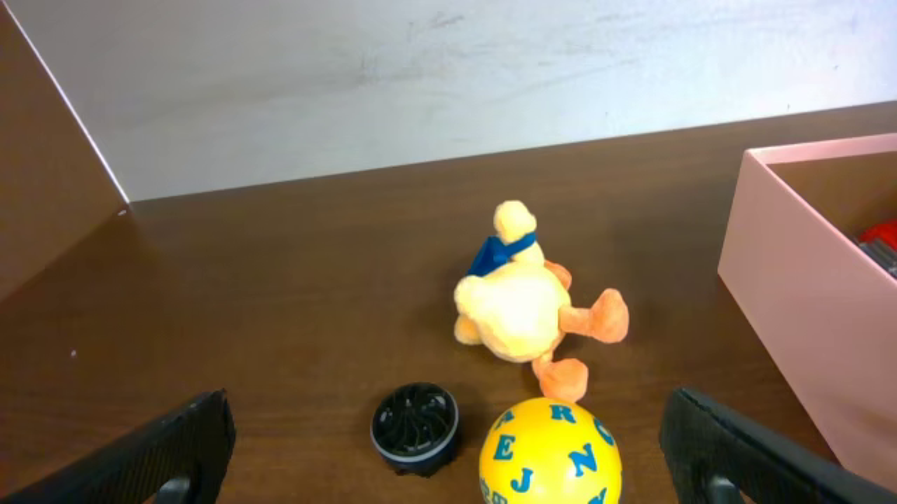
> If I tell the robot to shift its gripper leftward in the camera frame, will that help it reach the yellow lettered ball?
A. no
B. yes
A
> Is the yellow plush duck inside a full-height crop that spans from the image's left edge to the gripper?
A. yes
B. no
B
